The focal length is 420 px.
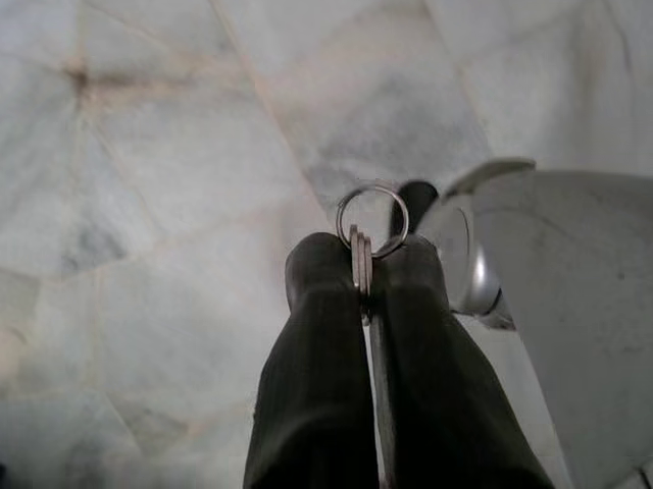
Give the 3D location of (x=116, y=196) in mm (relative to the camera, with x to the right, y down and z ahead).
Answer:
(-337, -79, 662)

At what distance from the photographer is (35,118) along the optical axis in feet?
2.14

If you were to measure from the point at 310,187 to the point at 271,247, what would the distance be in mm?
108

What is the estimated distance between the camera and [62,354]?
0.71 metres

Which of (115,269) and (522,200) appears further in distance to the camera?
(115,269)

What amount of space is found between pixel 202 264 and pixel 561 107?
0.58 metres

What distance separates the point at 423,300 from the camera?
0.07 m

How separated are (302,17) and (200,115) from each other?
0.673 ft

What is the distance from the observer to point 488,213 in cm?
22.6

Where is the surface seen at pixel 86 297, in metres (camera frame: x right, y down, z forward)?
(-0.399, 0.087, 0.683)

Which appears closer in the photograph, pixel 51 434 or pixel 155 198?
pixel 155 198

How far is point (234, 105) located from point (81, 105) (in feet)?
0.80

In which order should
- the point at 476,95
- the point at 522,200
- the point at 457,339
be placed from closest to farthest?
the point at 457,339
the point at 522,200
the point at 476,95

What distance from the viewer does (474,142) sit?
604 mm

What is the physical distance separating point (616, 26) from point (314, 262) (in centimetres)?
69.1

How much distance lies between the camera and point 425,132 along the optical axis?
607 mm

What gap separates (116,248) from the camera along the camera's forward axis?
66.0cm

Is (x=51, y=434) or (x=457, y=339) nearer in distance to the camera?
(x=457, y=339)

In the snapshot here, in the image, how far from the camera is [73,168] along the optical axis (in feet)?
2.17

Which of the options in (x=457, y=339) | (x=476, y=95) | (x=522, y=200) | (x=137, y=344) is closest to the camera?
(x=457, y=339)

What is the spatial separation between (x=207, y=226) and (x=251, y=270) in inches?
3.73

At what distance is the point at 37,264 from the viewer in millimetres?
686

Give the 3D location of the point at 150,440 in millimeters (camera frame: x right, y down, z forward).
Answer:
(-306, 337, 714)
